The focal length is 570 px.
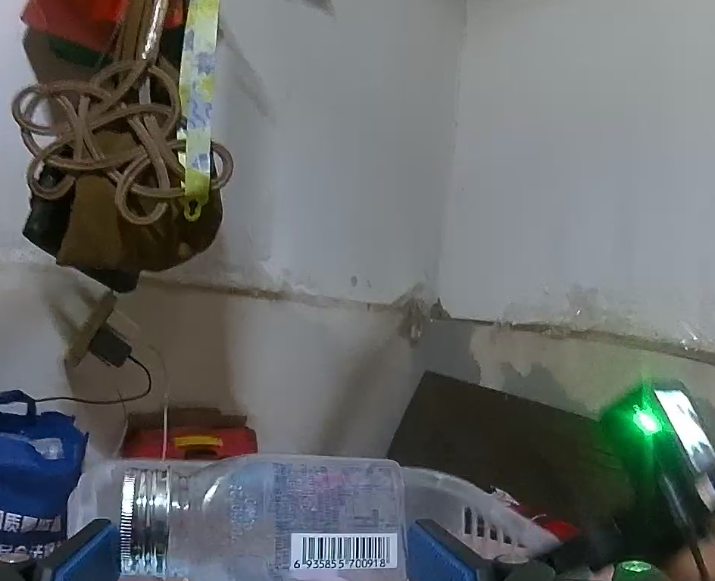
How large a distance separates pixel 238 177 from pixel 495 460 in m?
0.798

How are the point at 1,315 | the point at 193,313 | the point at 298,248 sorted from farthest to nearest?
the point at 298,248, the point at 193,313, the point at 1,315

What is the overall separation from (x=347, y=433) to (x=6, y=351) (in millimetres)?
798

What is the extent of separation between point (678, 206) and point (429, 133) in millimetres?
644

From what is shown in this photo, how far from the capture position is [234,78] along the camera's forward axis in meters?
1.038

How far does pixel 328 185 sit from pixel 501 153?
0.479 metres

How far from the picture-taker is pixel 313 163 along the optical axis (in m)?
1.183

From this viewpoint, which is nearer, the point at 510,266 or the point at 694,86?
the point at 694,86

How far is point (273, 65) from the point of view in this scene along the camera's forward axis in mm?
1099

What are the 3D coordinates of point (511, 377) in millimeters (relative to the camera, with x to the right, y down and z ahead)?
(368, 193, 1295)

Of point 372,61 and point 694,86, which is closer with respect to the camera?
point 694,86

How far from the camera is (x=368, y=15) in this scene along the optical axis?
1267mm

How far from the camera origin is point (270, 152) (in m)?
1.109

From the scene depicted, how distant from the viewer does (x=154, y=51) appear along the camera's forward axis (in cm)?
68.7

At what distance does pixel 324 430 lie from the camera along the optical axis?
125.7 cm

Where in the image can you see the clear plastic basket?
[459,495]

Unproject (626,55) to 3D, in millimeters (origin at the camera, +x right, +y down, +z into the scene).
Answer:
(653, -583, 1164)

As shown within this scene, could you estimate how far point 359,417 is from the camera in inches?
52.22

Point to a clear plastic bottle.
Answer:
(262, 522)
